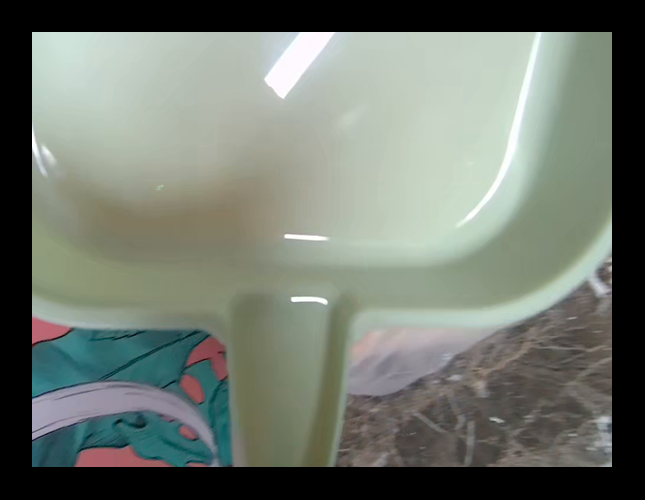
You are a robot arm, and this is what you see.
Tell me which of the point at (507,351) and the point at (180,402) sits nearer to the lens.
the point at (507,351)
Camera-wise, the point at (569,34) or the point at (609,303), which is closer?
the point at (569,34)
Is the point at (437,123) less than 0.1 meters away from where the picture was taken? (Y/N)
Y
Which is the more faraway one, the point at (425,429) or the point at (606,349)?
the point at (425,429)
